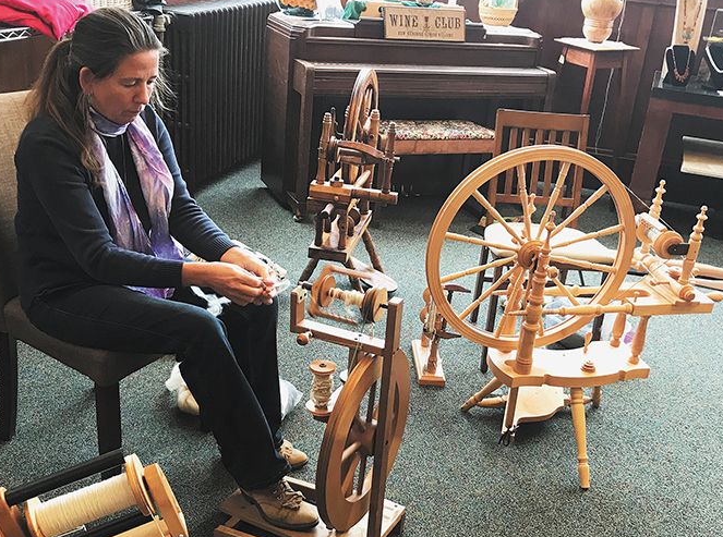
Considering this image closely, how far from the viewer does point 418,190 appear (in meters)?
4.15

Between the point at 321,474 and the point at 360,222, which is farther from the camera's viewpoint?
the point at 360,222

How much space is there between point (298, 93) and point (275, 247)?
74 centimetres

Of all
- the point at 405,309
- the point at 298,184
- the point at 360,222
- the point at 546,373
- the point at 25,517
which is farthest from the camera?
the point at 298,184

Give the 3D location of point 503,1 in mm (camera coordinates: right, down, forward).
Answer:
(728, -1372, 4053)

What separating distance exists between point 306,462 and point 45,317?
731 millimetres

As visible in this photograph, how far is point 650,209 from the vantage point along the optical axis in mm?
2105

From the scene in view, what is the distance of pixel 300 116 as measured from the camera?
139 inches

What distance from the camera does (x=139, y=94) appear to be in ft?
5.29

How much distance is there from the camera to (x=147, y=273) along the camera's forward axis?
5.33ft

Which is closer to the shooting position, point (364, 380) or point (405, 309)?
point (364, 380)

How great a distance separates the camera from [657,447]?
2.21 metres

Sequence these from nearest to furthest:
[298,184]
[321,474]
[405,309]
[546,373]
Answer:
1. [321,474]
2. [546,373]
3. [405,309]
4. [298,184]

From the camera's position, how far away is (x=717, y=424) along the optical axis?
2.34 meters

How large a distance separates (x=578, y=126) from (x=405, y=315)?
0.88 meters

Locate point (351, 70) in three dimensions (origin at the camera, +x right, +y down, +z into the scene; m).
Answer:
(-0.04, -0.86, 3.44)

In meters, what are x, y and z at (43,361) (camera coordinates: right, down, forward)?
(-0.95, 0.28, 2.37)

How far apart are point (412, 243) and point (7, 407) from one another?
194cm

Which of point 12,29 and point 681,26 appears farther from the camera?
point 681,26

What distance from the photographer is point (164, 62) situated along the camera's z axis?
3.39m

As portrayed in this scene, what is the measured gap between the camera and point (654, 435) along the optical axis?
226cm

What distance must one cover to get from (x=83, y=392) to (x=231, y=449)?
0.76 m

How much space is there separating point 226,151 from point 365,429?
2.69 metres
